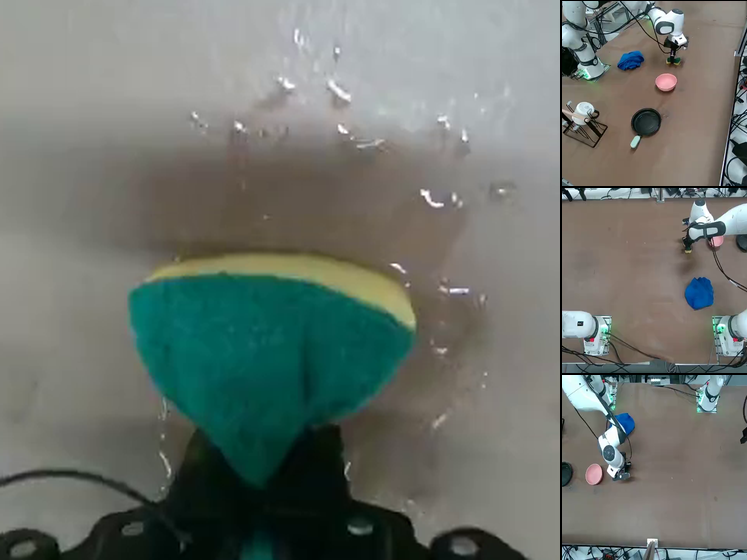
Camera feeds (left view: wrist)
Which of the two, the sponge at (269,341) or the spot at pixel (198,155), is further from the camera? the spot at pixel (198,155)
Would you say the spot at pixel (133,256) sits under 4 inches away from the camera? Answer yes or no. no
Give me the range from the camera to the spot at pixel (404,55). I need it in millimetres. about 145 millimetres
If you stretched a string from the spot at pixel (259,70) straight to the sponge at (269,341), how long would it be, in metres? about 0.07 metres
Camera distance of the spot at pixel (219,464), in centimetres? about 13 centimetres
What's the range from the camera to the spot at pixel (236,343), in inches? about 5 inches
